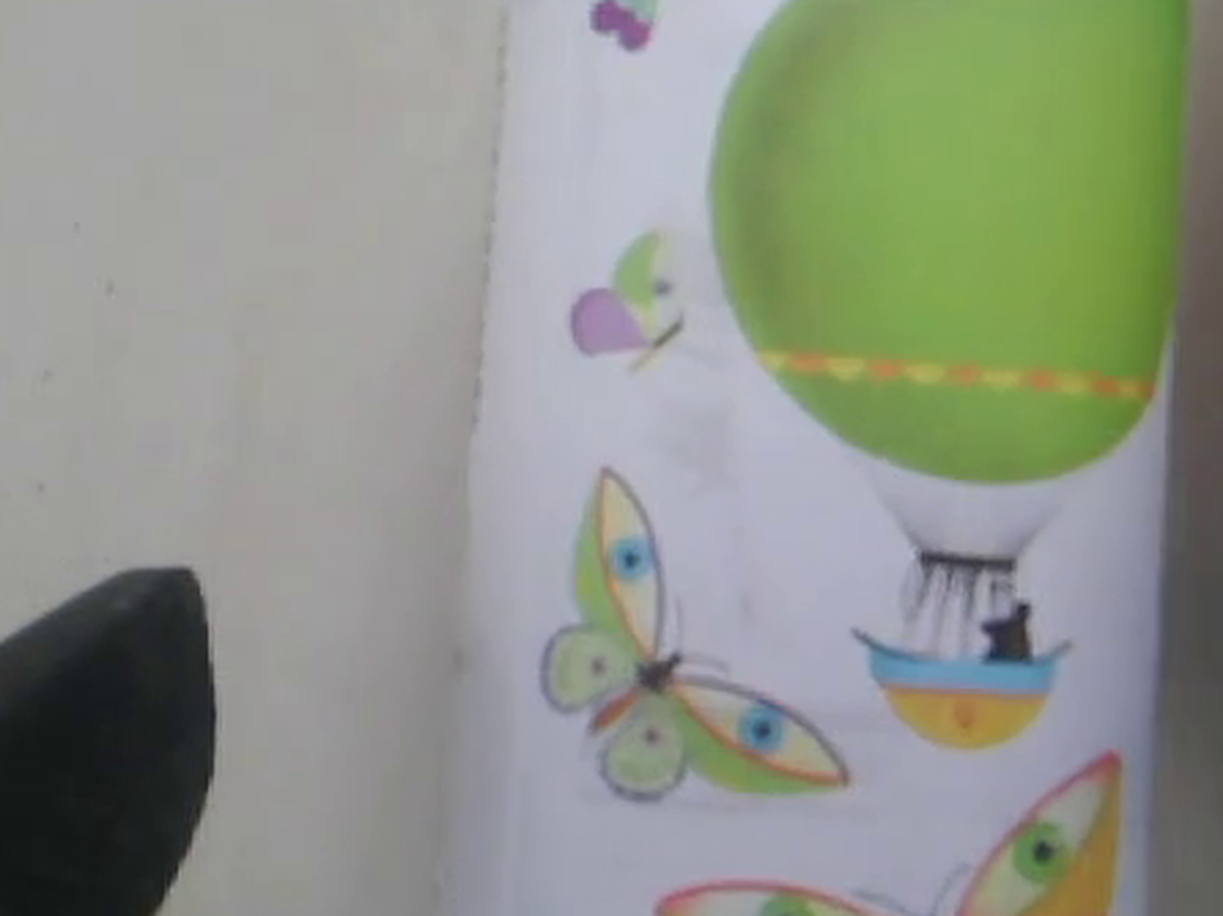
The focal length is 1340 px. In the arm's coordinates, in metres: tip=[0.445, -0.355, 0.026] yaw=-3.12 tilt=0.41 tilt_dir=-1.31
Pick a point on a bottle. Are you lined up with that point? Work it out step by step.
Bottle: at (834, 305)
Going straight down, the gripper lands at: (765, 673)
Error right in the image ≈ 0.007 m
Error up in the image ≈ 0.032 m
Image right, in the arm's axes = (cos(yaw), sin(yaw)) = (cos(-3.12), sin(-3.12)) = (-1.000, -0.022)
Image up, in the arm's axes = (-sin(yaw), cos(yaw)) = (0.022, -1.000)
Move = error right * image right + error up * image up = 0.007 * (-1.000, -0.022) + 0.032 * (0.022, -1.000) = (-0.006, -0.032) m
Target = tip + move = (0.445, -0.355) + (-0.006, -0.032) = (0.439, -0.387) m
Length of the move = sqrt((-0.006)^2 + (-0.032)^2) = 0.033 m
Lined up (within 0.02 m)? 0.033 >= 0.02, so no
